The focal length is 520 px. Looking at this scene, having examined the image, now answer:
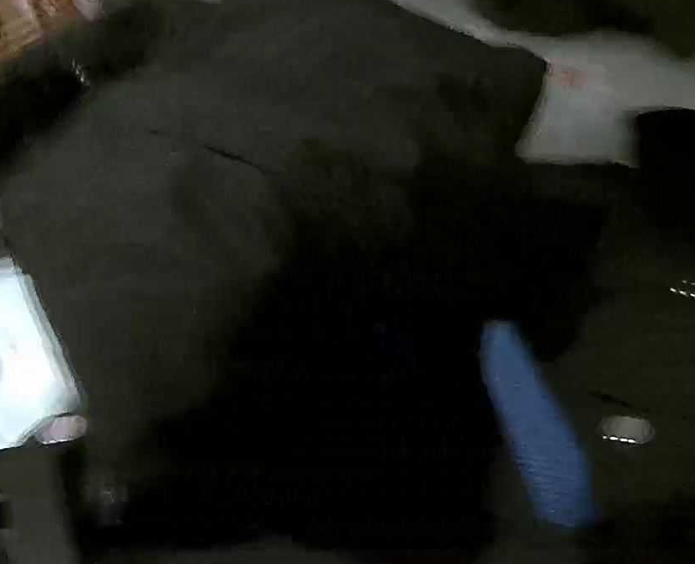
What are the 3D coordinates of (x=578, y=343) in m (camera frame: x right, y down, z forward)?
(0.142, 0.042, 0.300)

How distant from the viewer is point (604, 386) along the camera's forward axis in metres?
0.278

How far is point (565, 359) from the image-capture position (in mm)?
294

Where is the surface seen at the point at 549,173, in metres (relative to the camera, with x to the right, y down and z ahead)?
(0.170, -0.087, 0.408)

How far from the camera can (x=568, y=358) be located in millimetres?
295

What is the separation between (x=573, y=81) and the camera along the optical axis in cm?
42.8

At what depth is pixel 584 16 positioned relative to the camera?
0.415 m

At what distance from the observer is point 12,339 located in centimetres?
35.6

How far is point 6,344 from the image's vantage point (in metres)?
0.355

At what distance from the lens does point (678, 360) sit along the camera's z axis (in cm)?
27.8

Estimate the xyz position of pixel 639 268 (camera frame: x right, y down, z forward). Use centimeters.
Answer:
(20.9, -0.3, 33.3)

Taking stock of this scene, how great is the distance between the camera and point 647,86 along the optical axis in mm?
402
